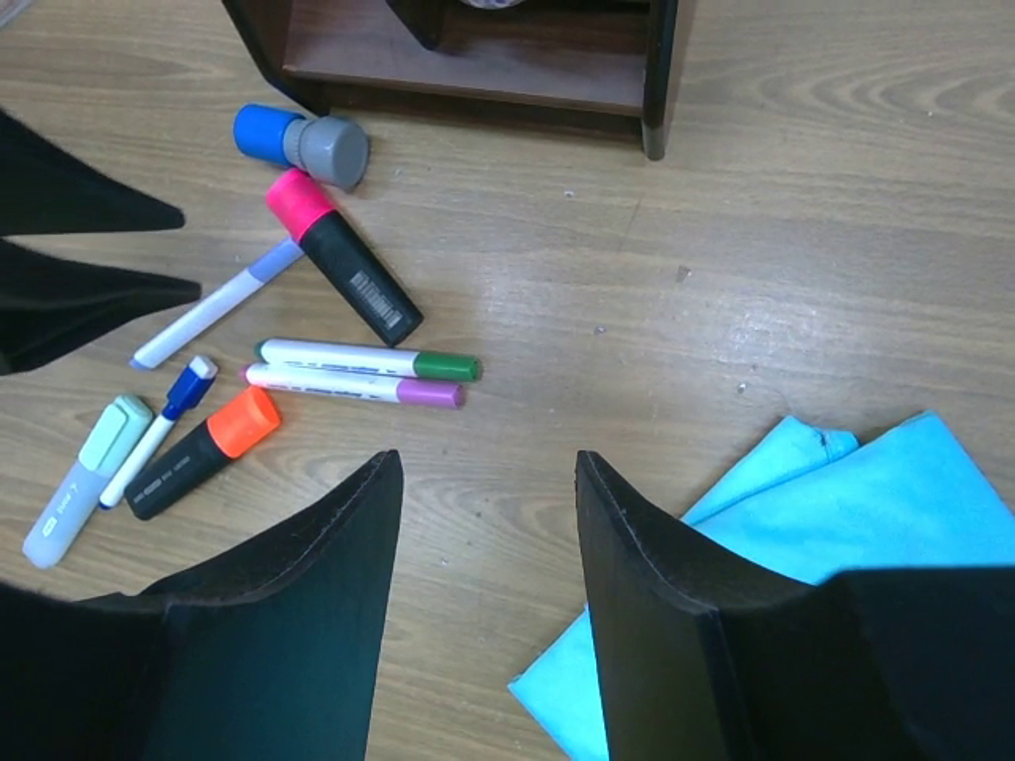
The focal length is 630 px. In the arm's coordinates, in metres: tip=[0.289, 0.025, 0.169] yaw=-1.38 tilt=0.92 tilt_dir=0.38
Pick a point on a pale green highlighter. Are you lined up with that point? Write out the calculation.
Pale green highlighter: pixel (78, 476)
Where the gripper would land, going straight down: (578, 431)
Error right in the picture ≈ -0.284 m
Error up in the picture ≈ -0.025 m
Picture right, in the arm's axes = (cos(yaw), sin(yaw)) = (cos(-1.38), sin(-1.38)) = (0.190, -0.982)
Picture up, in the arm's axes = (-sin(yaw), cos(yaw)) = (0.982, 0.190)
Move = error right · picture right + error up · picture up = -0.284 · (0.190, -0.982) + (-0.025) · (0.982, 0.190) = (-0.079, 0.274) m
Target = tip + move = (0.289, 0.025) + (-0.079, 0.274) = (0.210, 0.299) m
Length of the move = √((-0.079)² + 0.274²) = 0.285 m
Lined up (within 0.02 m)? 0.285 ≥ 0.02, so no
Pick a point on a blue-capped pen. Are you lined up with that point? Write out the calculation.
Blue-capped pen: pixel (159, 427)
Where the gripper would land, going straight down: (578, 431)
Error right in the picture ≈ -0.234 m
Error up in the picture ≈ 0.003 m
Picture right, in the arm's axes = (cos(yaw), sin(yaw)) = (cos(-1.38), sin(-1.38)) = (0.190, -0.982)
Picture up, in the arm's axes = (-sin(yaw), cos(yaw)) = (0.982, 0.190)
Move = error right · picture right + error up · picture up = -0.234 · (0.190, -0.982) + 0.003 · (0.982, 0.190) = (-0.042, 0.230) m
Target = tip + move = (0.289, 0.025) + (-0.042, 0.230) = (0.247, 0.255) m
Length of the move = √((-0.042)² + 0.230²) = 0.234 m
Lined up (within 0.02 m)? 0.234 ≥ 0.02, so no
